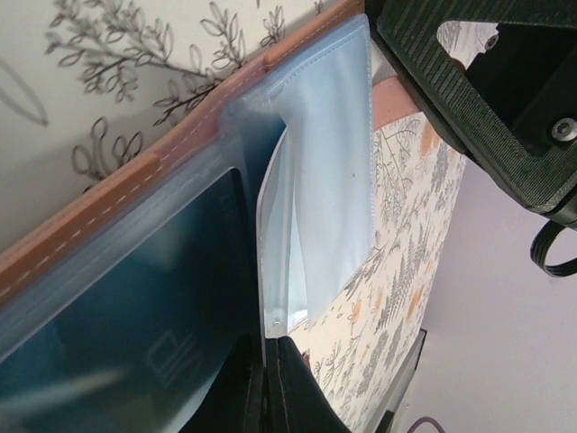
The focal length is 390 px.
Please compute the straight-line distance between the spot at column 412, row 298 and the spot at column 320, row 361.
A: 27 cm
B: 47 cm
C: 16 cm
A: 27 cm

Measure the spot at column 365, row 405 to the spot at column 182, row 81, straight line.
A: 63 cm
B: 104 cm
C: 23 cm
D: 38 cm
D: 38 cm

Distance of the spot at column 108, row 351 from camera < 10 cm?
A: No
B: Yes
B: Yes

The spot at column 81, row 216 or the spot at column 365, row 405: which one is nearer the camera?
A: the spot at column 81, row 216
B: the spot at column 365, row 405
A: the spot at column 81, row 216

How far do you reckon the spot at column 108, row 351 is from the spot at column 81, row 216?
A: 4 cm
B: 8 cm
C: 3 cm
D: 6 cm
C: 3 cm

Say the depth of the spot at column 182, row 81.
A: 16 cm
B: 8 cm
B: 8 cm

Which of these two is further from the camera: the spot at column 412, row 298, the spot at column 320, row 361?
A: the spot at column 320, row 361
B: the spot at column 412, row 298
B: the spot at column 412, row 298

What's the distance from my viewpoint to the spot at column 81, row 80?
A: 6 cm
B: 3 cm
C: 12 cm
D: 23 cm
A: 6 cm

